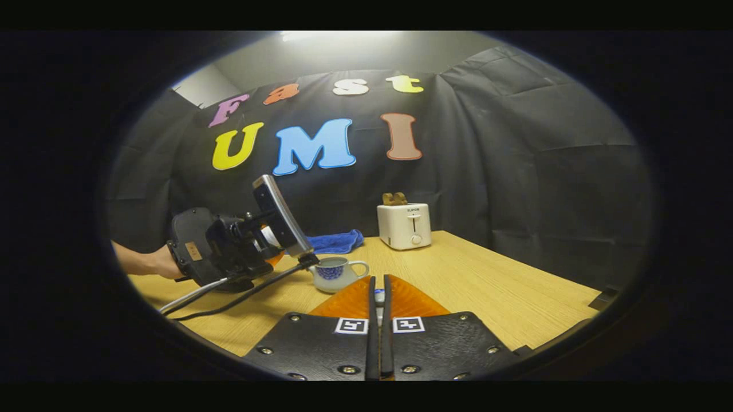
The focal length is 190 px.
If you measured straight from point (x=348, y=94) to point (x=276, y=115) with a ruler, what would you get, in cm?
My estimate is 37 centimeters.
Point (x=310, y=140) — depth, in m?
Roughly 0.70 meters.
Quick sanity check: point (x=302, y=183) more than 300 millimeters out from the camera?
Yes.
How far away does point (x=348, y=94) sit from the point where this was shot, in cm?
I'd estimate 70 centimeters.
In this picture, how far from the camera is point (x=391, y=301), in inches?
Close to 4 inches.
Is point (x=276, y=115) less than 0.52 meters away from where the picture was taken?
No.
